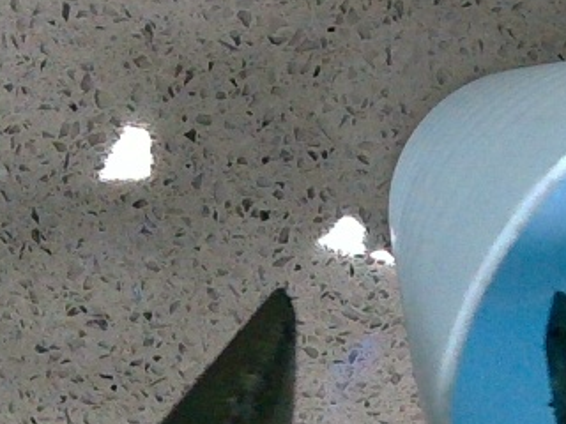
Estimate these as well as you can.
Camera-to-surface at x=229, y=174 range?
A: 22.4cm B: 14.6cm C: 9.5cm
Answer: B: 14.6cm
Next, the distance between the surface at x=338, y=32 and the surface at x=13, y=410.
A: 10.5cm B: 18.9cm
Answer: A: 10.5cm
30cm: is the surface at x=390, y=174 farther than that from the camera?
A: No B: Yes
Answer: A: No
